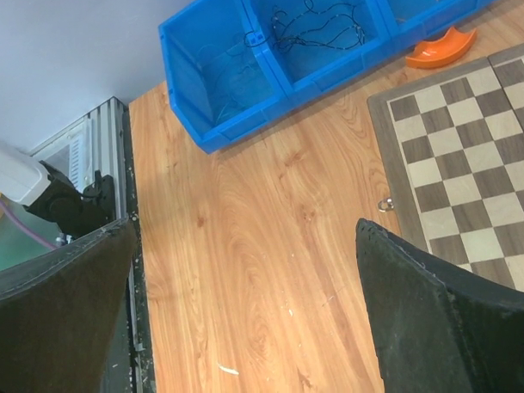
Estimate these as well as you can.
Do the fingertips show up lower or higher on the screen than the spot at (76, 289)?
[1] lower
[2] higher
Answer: 2
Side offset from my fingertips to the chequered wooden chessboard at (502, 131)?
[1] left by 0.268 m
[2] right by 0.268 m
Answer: 2
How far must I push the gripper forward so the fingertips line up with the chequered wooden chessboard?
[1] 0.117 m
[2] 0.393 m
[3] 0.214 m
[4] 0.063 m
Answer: 3
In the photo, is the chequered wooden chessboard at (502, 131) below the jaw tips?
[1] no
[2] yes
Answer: 1
